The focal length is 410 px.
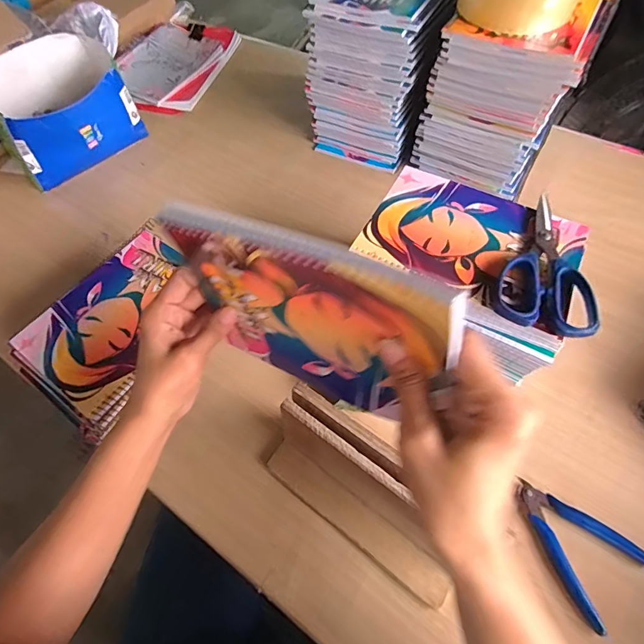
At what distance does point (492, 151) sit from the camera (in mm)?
602

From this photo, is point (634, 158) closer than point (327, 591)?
No

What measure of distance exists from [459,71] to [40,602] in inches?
27.02

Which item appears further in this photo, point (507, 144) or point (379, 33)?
point (507, 144)

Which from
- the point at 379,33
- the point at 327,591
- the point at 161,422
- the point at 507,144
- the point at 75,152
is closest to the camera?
the point at 161,422

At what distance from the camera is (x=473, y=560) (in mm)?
222

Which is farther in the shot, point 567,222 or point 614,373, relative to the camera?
point 614,373

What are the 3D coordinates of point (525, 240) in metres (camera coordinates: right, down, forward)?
(0.200, -0.083, 0.427)

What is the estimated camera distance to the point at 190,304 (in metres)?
0.329

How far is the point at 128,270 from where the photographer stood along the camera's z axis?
1.557ft

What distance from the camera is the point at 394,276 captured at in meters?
0.187

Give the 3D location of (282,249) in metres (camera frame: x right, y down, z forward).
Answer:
(-0.021, -0.039, 0.215)

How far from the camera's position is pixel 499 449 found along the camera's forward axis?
0.668 ft

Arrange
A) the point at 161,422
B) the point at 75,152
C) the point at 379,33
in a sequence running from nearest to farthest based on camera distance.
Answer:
the point at 161,422, the point at 379,33, the point at 75,152

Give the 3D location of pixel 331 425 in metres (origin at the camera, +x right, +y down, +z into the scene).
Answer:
(0.006, 0.086, 0.364)

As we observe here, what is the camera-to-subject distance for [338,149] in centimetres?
71.3

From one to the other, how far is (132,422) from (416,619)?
0.973ft

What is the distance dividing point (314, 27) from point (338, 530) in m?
0.636

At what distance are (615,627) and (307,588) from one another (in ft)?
0.917

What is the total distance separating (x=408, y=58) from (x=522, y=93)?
15.1 centimetres

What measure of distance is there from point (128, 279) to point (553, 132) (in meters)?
0.727

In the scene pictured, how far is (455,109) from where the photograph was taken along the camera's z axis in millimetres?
577

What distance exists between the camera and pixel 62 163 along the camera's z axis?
651 mm
